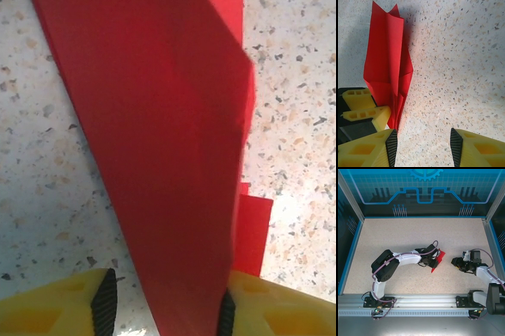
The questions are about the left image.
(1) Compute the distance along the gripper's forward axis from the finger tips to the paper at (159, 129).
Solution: 0.026 metres
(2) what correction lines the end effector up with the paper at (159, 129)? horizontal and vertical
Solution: left: 0.002 metres, up: 0.036 metres
